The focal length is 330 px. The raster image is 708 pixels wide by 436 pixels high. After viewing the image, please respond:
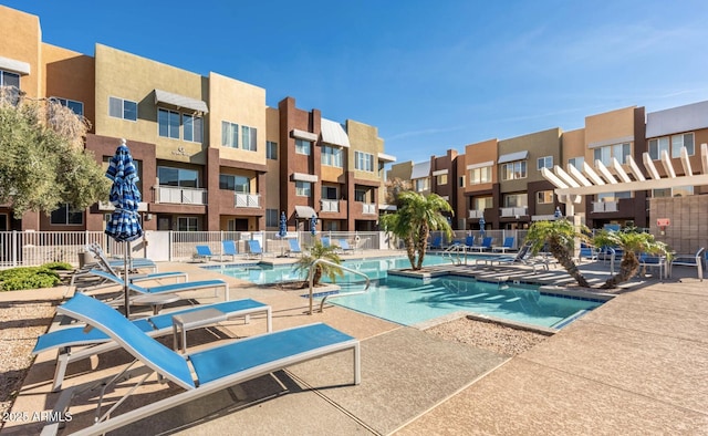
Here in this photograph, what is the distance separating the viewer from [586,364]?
370 cm

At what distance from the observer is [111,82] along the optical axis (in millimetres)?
19031

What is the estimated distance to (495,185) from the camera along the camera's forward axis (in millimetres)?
34844

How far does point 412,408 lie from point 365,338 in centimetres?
184

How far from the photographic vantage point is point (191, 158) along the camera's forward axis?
22.0 metres

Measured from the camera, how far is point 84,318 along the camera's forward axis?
2244 millimetres

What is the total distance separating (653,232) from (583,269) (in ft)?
13.5

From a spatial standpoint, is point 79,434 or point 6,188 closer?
point 79,434

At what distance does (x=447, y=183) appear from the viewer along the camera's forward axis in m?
40.3

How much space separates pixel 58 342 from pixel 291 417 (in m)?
2.33

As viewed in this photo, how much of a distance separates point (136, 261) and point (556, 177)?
57.6 ft

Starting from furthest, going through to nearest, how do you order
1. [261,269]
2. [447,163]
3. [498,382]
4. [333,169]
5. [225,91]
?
1. [447,163]
2. [333,169]
3. [225,91]
4. [261,269]
5. [498,382]

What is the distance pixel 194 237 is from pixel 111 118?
26.5 feet

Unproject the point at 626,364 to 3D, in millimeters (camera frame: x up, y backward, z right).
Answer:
(-1631, -3707, 3035)

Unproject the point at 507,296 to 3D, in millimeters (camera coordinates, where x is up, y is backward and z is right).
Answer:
(-2285, -9758, 4489)

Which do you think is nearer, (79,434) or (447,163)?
(79,434)

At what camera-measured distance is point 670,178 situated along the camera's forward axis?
12.5 metres

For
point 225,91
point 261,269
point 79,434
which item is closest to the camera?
point 79,434

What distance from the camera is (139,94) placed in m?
20.1

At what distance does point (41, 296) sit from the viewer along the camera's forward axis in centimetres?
780

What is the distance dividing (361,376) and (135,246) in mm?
17997

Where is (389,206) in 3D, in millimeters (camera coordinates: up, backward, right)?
(1190, -34125, 3684)
